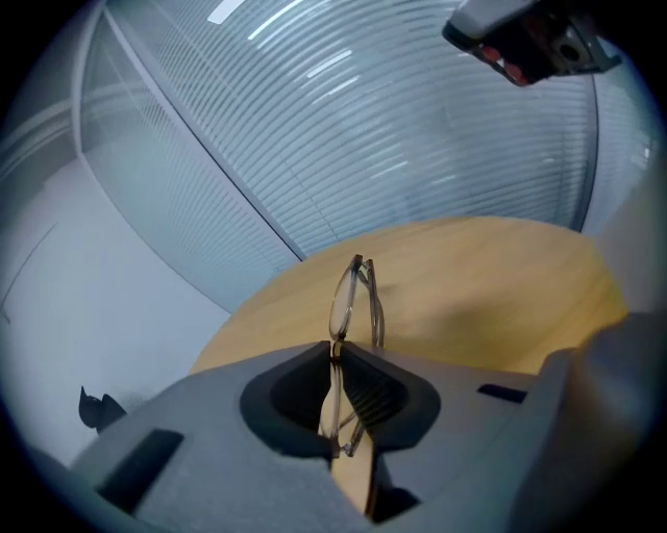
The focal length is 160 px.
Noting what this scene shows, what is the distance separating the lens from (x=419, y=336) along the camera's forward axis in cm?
13.7

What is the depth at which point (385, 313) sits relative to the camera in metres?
0.18

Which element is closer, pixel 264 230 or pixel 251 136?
pixel 251 136

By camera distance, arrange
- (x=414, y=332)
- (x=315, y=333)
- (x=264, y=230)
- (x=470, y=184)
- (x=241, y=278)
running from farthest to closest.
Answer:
(x=241, y=278)
(x=264, y=230)
(x=470, y=184)
(x=315, y=333)
(x=414, y=332)

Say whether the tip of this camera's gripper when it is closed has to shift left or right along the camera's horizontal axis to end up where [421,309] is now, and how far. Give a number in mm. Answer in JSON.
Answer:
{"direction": "right", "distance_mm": 87}

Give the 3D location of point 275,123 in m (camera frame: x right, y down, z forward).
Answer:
(-0.135, -0.330, 0.278)

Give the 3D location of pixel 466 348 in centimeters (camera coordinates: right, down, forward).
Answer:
(11.7, 7.4, 10.5)

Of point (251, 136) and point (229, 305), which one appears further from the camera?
point (229, 305)

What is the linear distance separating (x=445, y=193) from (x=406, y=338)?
0.37m

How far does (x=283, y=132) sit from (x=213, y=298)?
132.6 centimetres

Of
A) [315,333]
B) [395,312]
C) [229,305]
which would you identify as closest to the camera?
[395,312]

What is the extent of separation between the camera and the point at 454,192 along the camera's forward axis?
31.2 centimetres

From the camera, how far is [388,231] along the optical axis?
287 mm

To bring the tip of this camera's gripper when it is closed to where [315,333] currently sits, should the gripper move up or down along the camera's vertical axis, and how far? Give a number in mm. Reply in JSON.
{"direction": "down", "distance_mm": 42}

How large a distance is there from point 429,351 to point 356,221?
373 millimetres

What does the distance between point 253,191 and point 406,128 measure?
42.7 cm

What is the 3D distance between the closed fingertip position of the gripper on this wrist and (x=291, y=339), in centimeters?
14.5

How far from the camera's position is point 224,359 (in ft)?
0.89

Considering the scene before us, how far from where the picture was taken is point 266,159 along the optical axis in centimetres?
34.4

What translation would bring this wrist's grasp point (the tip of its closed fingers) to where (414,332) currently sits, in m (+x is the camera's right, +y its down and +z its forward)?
(0.074, 0.015, 0.033)

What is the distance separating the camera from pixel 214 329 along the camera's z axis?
1208 mm

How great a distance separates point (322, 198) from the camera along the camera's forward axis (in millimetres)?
402

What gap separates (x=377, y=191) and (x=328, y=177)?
0.13m

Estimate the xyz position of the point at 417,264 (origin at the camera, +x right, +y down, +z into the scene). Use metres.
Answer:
(0.113, 0.000, 0.199)

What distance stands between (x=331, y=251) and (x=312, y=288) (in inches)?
3.93

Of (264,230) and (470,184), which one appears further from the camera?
(264,230)

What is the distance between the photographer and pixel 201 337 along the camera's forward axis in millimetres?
1119
